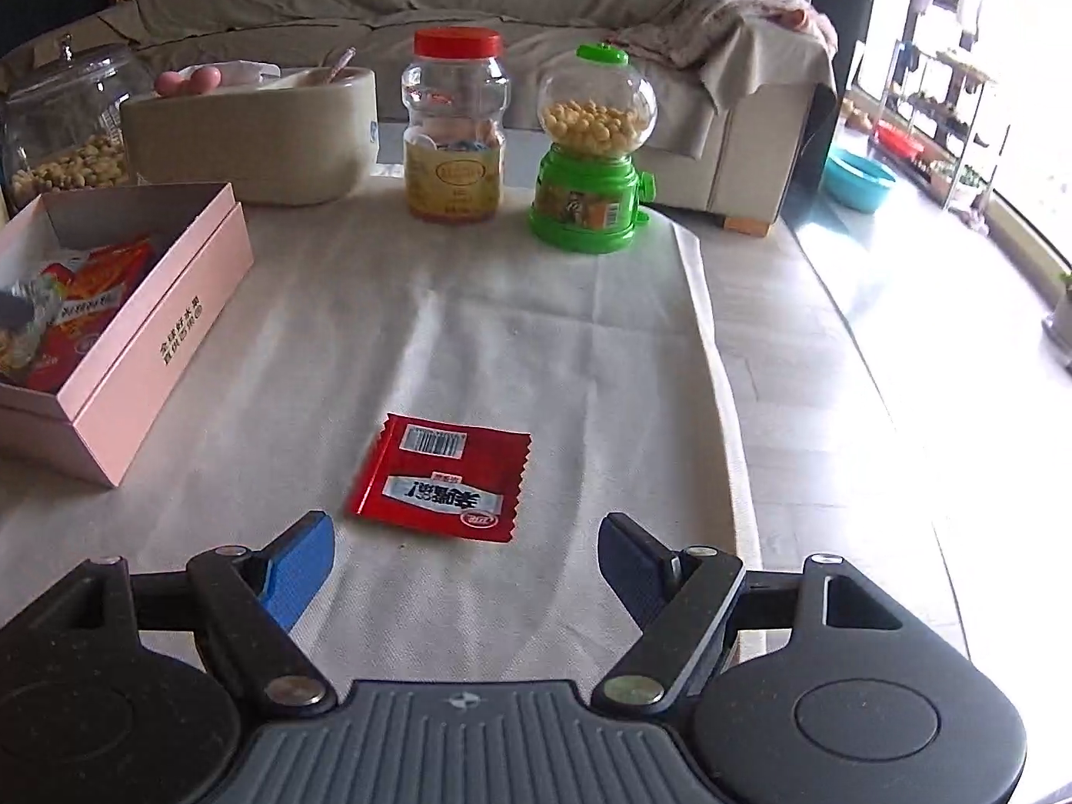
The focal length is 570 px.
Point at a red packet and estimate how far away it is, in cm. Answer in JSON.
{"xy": [446, 478], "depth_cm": 26.2}
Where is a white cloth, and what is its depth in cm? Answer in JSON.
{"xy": [364, 312], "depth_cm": 35.6}
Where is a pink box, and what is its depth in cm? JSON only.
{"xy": [87, 430], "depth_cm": 22.9}
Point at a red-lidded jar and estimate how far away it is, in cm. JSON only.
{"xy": [454, 86], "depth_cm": 37.1}
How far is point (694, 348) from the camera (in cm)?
33.2
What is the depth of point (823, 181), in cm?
190.9
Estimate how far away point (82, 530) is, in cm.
23.6
